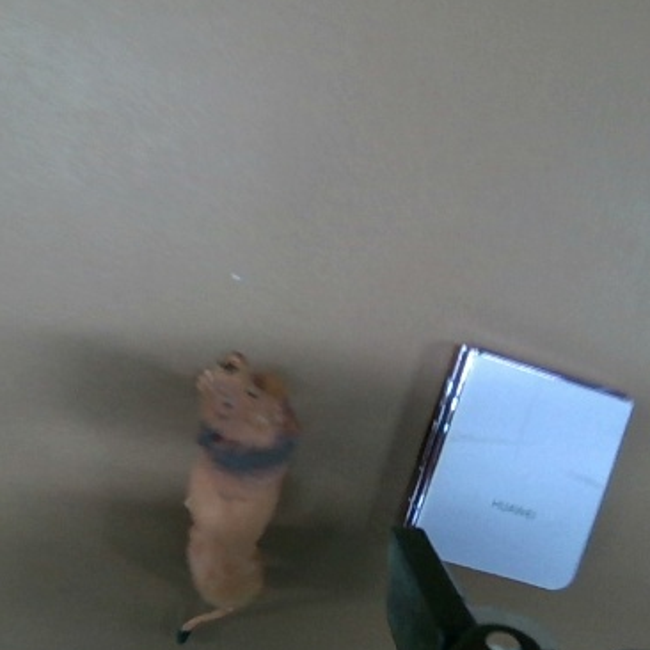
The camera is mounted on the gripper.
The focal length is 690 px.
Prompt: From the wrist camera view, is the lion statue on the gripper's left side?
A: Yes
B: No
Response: B: No

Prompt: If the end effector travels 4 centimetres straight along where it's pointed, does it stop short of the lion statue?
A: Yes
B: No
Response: A: Yes

